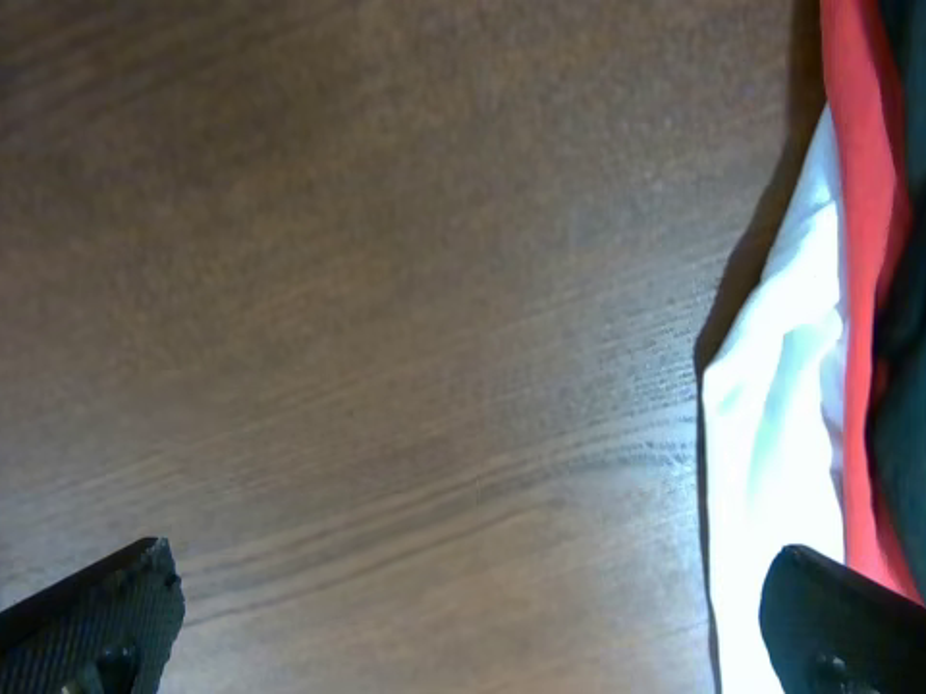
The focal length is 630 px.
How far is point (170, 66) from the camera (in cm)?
18.0
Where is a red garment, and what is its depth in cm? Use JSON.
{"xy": [859, 68], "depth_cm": 17.3}
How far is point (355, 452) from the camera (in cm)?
22.0
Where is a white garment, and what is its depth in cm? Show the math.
Location: (774, 374)
Opposite edges: (702, 399), (841, 402)
Apparent size = √((841 - 702)² + (402 - 399)²) = 139 px
Physical size ≈ 4.6 cm
Depth = focal length · physical size / apparent size = 630 · 4.6 / 139 = 20.8 cm
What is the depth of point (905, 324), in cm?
19.1
